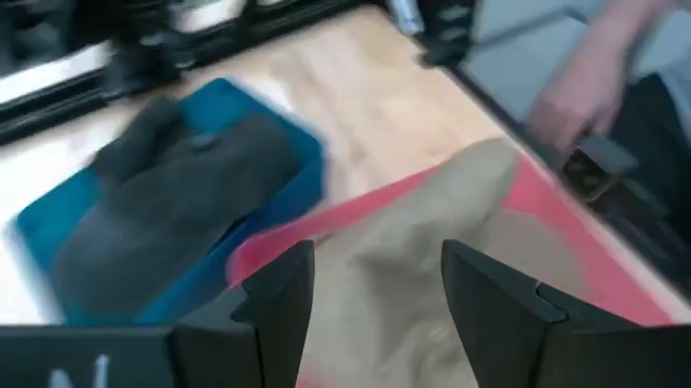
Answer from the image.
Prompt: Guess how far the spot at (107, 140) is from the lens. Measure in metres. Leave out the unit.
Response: 0.458

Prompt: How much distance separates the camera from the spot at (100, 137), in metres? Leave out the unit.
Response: 0.464

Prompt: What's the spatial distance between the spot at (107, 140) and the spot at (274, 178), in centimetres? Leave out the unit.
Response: 30.6

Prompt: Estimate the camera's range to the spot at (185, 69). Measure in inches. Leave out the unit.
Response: 20.0

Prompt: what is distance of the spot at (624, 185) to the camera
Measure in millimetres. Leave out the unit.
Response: 291

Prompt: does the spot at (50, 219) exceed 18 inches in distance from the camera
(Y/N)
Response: N

